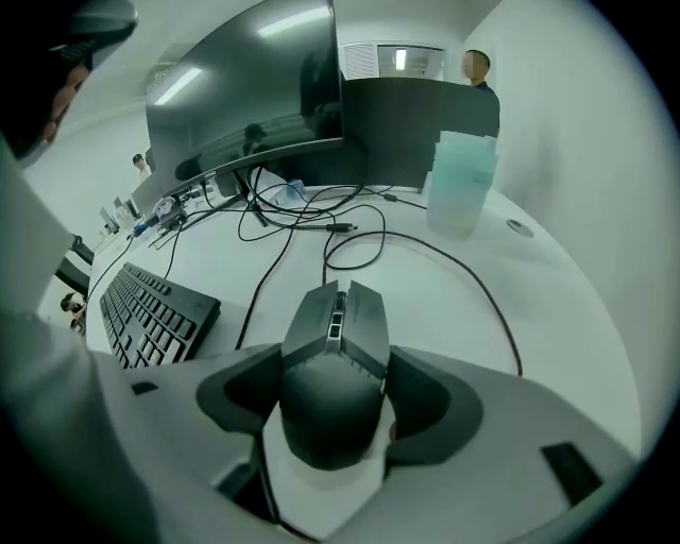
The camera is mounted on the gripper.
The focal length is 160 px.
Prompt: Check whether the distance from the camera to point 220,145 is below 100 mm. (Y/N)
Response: N.

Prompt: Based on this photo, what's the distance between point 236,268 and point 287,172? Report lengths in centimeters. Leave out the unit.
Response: 29.0

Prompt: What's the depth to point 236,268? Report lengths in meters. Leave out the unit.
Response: 0.208

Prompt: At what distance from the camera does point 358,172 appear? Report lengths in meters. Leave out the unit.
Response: 0.333

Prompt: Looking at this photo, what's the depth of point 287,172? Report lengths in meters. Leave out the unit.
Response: 0.364

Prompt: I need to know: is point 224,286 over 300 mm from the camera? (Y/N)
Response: N.

